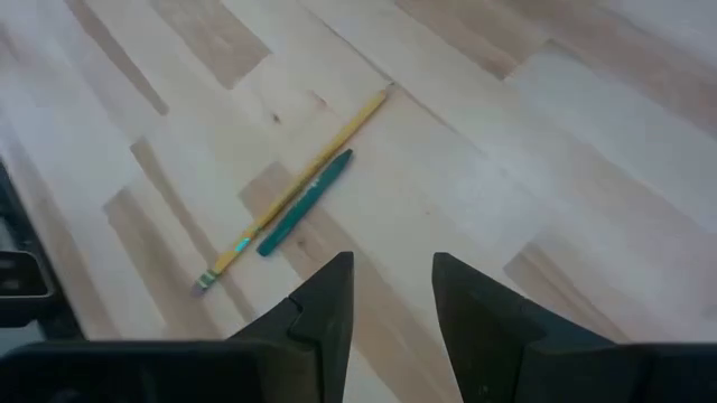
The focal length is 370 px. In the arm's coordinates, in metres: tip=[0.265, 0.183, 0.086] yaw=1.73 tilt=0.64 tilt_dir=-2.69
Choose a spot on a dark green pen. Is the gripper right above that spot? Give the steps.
Dark green pen: pixel (305, 202)
Spot straight below the gripper: (417, 281)
Gap right in the picture ≈ -0.070 m
Gap up in the picture ≈ 0.052 m
Picture right, in the arm's axes = (cos(yaw), sin(yaw)) = (cos(1.73), sin(1.73)) = (-0.159, 0.987)
Picture up, in the arm's axes = (-sin(yaw), cos(yaw)) = (-0.987, -0.159)
Move = gap right × picture right + gap up × picture up = -0.070 × (-0.159, 0.987) + 0.052 × (-0.987, -0.159) = (-0.040, -0.077) m
Target = tip + move = (0.265, 0.183) + (-0.040, -0.077) = (0.225, 0.106) m
Length of the move = √((-0.040)² + (-0.077)²) = 0.087 m
Lined up (within 0.02 m)? 0.087 ≥ 0.02, so no
